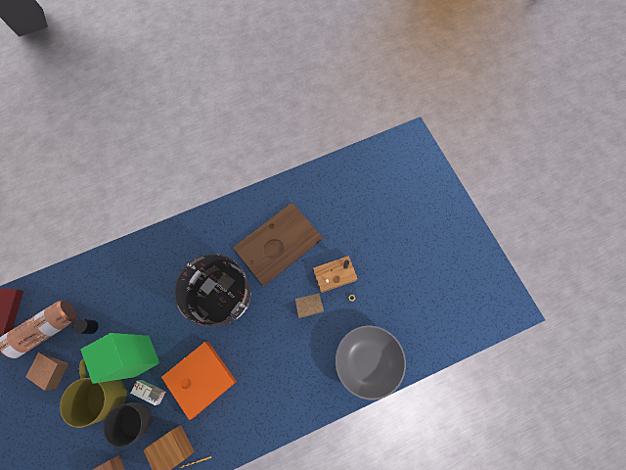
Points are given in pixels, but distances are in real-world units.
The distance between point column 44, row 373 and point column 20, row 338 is 8.4 cm.
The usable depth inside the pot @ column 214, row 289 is 9.3 cm.
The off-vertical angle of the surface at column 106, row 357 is 90 degrees.
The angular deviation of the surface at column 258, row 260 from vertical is 89 degrees.
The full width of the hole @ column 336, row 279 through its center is 1.7 cm.
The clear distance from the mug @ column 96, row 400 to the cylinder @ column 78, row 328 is 5.1 cm.
